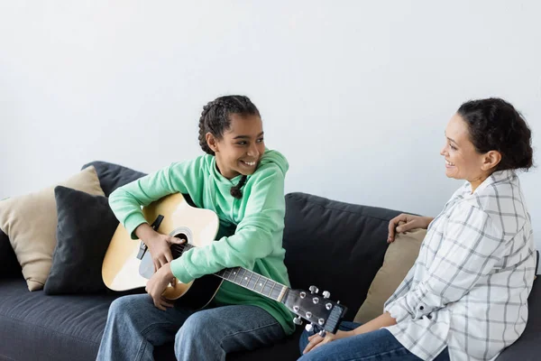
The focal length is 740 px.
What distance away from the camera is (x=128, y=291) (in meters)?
2.53

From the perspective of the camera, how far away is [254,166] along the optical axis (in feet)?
7.41

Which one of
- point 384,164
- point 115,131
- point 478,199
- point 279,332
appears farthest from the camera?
point 115,131

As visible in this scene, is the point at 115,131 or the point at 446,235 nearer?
the point at 446,235

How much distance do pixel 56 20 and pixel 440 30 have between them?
1.94 m

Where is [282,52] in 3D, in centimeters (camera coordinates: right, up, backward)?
(5, 49, -284)

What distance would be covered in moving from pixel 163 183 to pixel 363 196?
2.49ft

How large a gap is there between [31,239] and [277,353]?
1137mm

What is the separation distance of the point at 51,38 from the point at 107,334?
189 centimetres

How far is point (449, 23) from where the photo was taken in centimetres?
243

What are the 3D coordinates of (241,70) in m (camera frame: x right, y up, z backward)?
(-0.12, 0.44, -2.96)

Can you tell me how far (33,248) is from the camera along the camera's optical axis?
8.95 ft

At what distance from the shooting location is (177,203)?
2.44 m

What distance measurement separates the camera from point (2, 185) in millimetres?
3941

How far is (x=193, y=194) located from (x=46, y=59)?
5.20 ft

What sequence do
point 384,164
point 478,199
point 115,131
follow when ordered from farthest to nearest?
point 115,131, point 384,164, point 478,199

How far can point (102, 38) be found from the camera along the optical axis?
133 inches

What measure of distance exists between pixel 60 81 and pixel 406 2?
72.2 inches

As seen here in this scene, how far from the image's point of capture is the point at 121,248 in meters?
2.56

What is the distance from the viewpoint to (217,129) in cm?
228

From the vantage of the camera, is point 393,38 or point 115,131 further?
point 115,131

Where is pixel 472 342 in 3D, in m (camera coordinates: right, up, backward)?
(0.49, -0.39, -1.78)

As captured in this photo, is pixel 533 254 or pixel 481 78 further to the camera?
pixel 481 78
